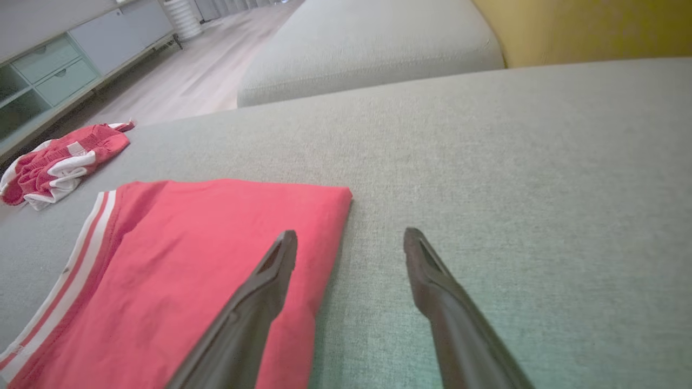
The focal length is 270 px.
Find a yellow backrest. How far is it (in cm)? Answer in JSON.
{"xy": [551, 31], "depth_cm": 38.2}
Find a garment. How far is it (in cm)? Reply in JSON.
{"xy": [176, 238], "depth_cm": 18.4}
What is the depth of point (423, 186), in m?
0.202
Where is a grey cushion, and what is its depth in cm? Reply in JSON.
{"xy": [352, 44], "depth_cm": 52.8}
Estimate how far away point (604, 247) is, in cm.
14.8
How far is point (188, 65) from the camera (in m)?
2.157
